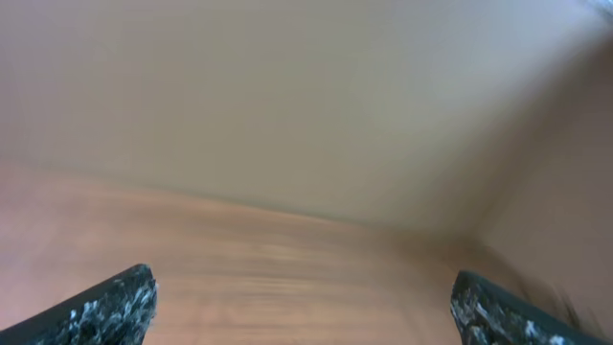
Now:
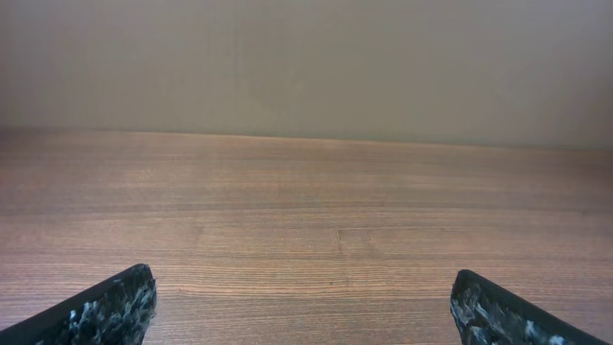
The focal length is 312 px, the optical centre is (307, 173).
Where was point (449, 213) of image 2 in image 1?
[297, 284]
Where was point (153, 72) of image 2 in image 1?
[32, 114]
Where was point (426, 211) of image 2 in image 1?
[279, 282]
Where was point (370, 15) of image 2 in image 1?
[259, 108]
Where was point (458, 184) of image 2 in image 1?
[310, 257]
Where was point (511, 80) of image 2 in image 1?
[362, 175]
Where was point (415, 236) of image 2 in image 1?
[264, 306]
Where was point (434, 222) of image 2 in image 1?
[283, 293]
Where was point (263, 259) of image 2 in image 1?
hidden
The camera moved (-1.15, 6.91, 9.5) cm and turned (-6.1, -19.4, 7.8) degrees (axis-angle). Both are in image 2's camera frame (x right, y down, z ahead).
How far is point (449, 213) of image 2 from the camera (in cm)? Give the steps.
Same point in image 1: (297, 284)
Lens distortion: small
Corrected for the turn = (297, 284) rotated by (6.1, 19.4, -7.8) degrees = (418, 246)
Shift in y = 246 − 213 = 33 px
Pixels from centre = 246 − 173 = 73 px
Depth = (focal length × move down − pixels from centre × move ahead) ÷ shift = (312 × 6.91 − 73 × 9.5) ÷ 33 = (2155.92 − 693.5) ÷ 33 = 1462.42 ÷ 33 = 44.3 cm
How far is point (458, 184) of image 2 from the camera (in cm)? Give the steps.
Same point in image 1: (310, 257)
Lens distortion: small
Corrected for the turn = (310, 257) rotated by (6.1, 19.4, -7.8) degrees = (429, 218)
Shift in y = 218 − 184 = 34 px
Pixels from centre = 218 − 173 = 45 px
Depth = (focal length × move down − pixels from centre × move ahead) ÷ shift = (312 × 6.91 − 45 × 9.5) ÷ 34 = (2155.92 − 427.5) ÷ 34 = 1728.42 ÷ 34 = 50.8 cm
